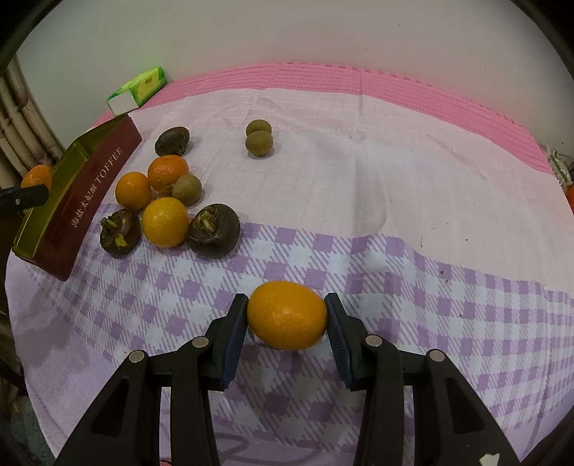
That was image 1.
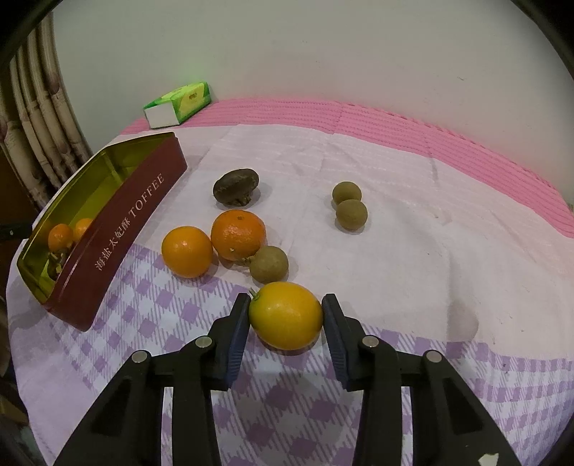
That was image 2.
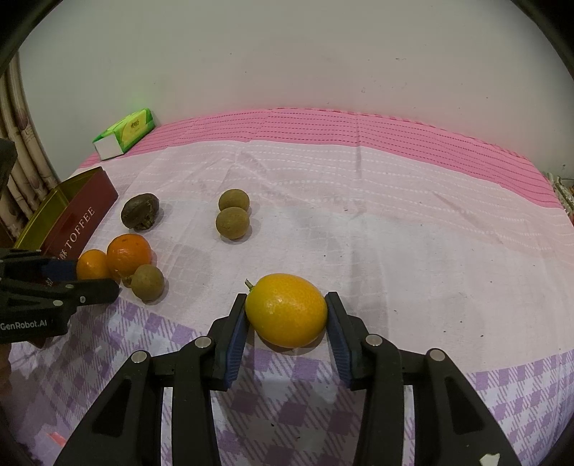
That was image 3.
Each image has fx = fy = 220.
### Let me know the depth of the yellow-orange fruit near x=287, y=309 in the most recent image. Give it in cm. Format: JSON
{"estimate_cm": 9.5}

